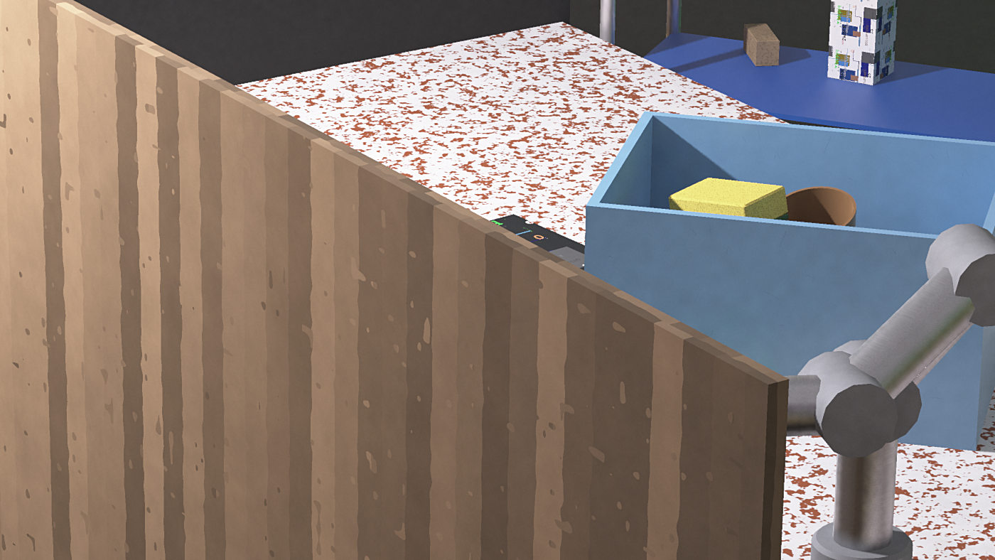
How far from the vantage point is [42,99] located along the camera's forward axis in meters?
3.88

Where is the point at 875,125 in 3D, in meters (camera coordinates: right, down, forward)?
(0.487, -0.199, 5.068)

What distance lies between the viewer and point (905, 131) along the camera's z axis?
16.565 feet

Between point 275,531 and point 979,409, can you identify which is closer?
point 275,531

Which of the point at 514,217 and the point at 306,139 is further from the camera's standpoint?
the point at 514,217

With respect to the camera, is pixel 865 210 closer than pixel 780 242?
No

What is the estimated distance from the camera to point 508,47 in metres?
5.08

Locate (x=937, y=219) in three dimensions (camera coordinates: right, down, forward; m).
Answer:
(0.461, -0.064, 4.130)

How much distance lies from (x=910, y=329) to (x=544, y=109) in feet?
4.66

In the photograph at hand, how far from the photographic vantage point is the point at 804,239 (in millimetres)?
3862

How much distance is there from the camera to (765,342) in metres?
3.91

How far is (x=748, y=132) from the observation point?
4.14 m

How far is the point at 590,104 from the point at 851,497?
137.1 cm

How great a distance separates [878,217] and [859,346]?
0.58 m

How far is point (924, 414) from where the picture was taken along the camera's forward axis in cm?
389.8

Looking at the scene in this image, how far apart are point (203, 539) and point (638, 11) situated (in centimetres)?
386.8

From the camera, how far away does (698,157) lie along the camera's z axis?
4.17 metres

